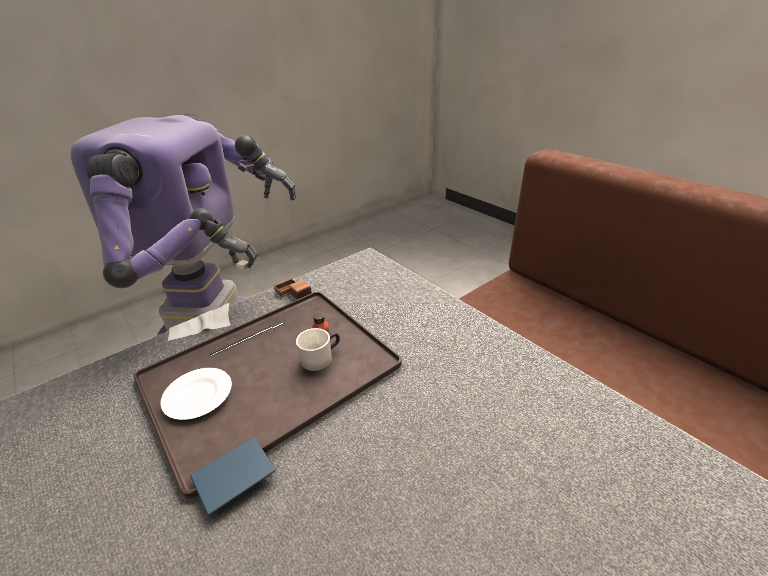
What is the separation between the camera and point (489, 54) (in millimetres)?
3189

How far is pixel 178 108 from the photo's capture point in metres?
2.514

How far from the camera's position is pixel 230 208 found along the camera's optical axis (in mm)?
1718

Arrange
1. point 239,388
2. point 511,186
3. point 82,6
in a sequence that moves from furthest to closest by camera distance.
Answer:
point 511,186, point 82,6, point 239,388

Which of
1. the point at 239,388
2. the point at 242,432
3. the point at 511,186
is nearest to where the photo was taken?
the point at 242,432

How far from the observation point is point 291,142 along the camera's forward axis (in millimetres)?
3074

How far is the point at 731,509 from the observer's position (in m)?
0.873

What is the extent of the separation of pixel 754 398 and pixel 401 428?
4.005 feet

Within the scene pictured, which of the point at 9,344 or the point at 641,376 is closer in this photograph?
the point at 641,376

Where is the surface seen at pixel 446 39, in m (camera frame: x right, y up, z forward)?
(0.528, 2.099, 3.442)

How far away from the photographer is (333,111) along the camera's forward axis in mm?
3185

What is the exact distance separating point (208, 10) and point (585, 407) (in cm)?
283.0

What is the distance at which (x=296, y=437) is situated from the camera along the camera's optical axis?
1054mm

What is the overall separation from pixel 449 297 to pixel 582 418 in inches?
24.50

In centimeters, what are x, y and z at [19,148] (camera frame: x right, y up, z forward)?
(-191.1, 73.1, 213.6)

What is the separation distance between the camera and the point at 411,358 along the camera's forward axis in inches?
50.33

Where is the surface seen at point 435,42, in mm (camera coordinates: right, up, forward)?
(445, 2120, 3519)

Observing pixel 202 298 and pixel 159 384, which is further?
pixel 202 298

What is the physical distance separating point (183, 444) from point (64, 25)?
2276 mm

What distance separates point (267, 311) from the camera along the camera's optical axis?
150.3 cm

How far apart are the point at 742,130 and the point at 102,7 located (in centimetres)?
345.3

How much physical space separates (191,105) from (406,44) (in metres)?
1.815

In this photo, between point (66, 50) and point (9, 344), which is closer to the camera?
point (66, 50)
